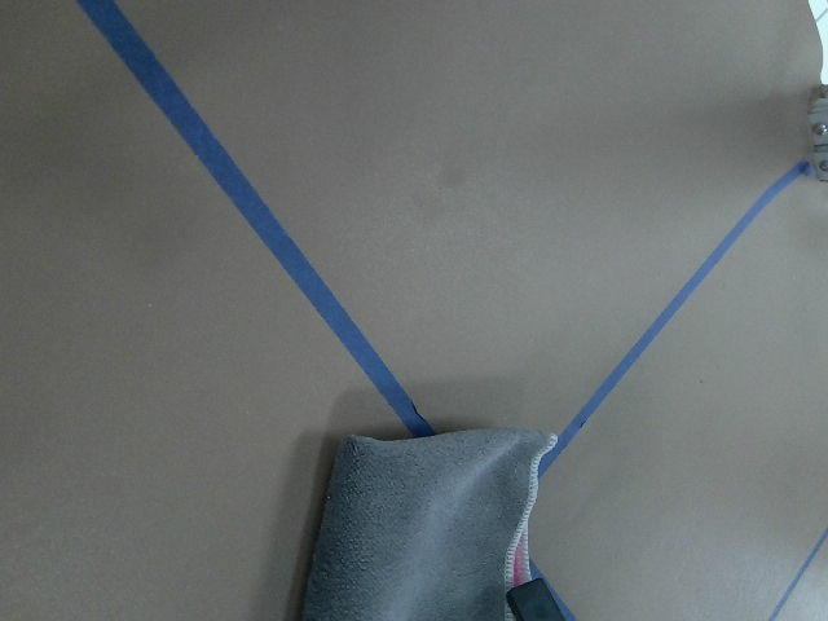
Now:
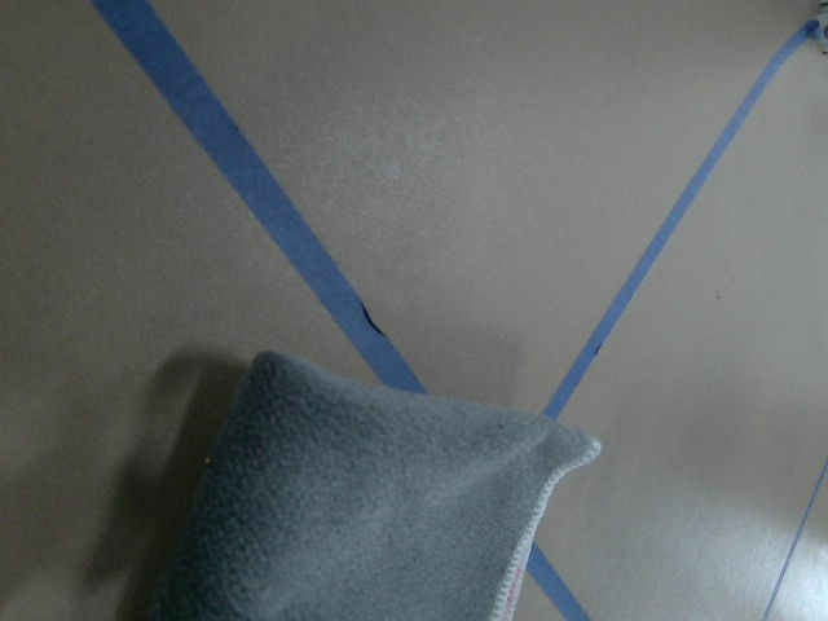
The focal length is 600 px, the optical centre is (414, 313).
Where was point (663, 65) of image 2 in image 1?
[646, 225]
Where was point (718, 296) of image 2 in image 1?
[701, 381]
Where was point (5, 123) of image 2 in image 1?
[247, 329]
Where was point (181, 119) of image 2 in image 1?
[323, 315]
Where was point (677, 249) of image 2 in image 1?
[658, 349]
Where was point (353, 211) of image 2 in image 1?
[410, 349]
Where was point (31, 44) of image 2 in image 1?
[260, 292]
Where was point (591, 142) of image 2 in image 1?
[581, 287]
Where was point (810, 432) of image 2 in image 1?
[811, 488]
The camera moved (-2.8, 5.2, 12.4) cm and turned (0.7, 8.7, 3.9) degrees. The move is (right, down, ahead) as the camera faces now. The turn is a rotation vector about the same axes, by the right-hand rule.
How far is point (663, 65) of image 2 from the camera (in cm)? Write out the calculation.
Same point in image 1: (646, 225)
Lens distortion: small
With the camera's turn undone = (646, 225) rotated by (-0.7, -8.7, -3.9) degrees = (540, 224)
Shift in y = 224 − 65 = 159 px
Pixels from centre = 224 − 313 = -89 px
Depth = (focal length × move down − pixels from centre × move ahead) / shift = (600 × 5.2 − (-89) × 12.4) / 159 = (3120 − (-1103.6)) / 159 = 4223.6 / 159 = 26.6 cm
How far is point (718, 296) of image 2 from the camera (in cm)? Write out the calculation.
Same point in image 1: (701, 381)
Lens distortion: small
With the camera's turn undone = (701, 381) rotated by (-0.7, -8.7, -3.9) degrees = (600, 369)
Shift in x = 600 − 718 = -118 px
Pixels from centre = 600 − 414 = 186 px
Depth = (focal length × move right − pixels from centre × move ahead) / shift = (600 × (-2.8) − 186 × 12.4) / (-118) = (-1680 − 2306.4) / (-118) = -3986.4 / (-118) = 33.8 cm
